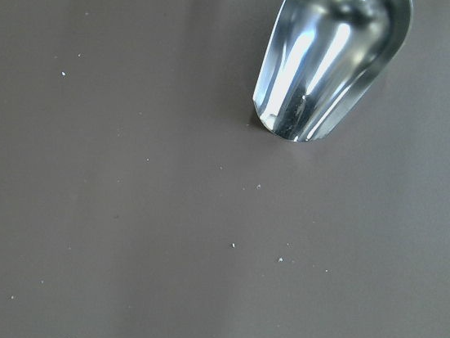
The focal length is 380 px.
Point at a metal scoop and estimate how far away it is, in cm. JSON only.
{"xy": [341, 24], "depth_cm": 31.0}
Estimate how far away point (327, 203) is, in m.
0.313
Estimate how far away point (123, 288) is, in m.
0.327
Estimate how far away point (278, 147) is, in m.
0.324
